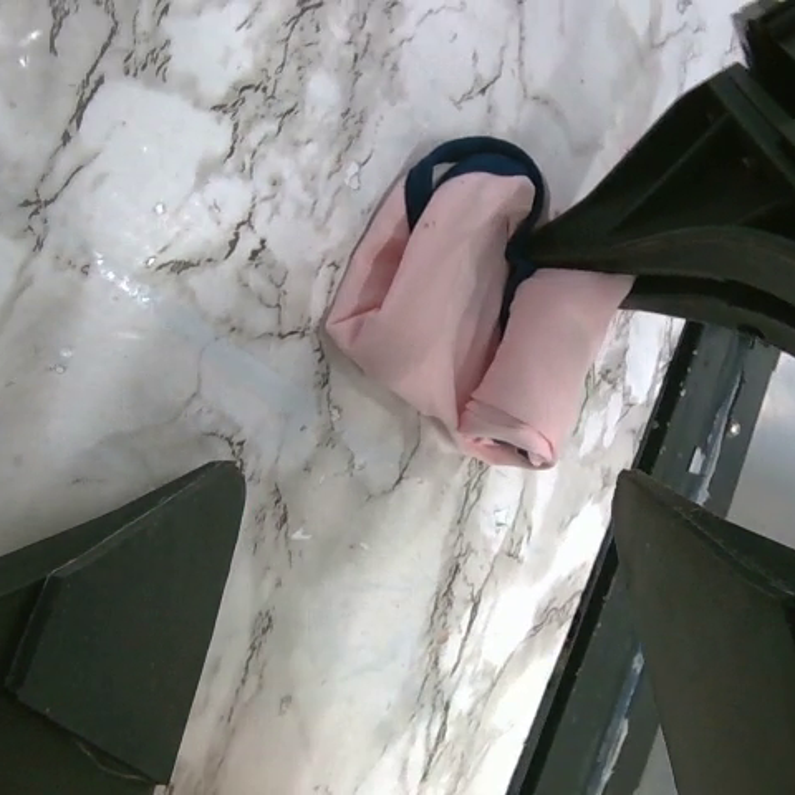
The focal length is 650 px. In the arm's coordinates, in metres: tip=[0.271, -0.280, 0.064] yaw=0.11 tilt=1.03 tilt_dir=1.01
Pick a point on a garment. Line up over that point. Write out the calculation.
Garment: at (486, 340)
Going straight down, the gripper lands at: (300, 457)
Gap right in the picture ≈ 0.059 m
Gap up in the picture ≈ 0.031 m
Picture right, in the arm's axes = (cos(yaw), sin(yaw)) = (cos(0.11), sin(0.11)) = (0.994, 0.110)
Picture up, in the arm's axes = (-sin(yaw), cos(yaw)) = (-0.110, 0.994)
Move = gap right × picture right + gap up × picture up = 0.059 × (0.994, 0.110) + 0.031 × (-0.110, 0.994) = (0.055, 0.037) m
New position = tip + move = (0.271, -0.280) + (0.055, 0.037) = (0.326, -0.243) m
Distance to move = √(0.055² + 0.037²) = 0.066 m
Lined up before moving (within 0.02 m)? 0.066 ≥ 0.02, so no
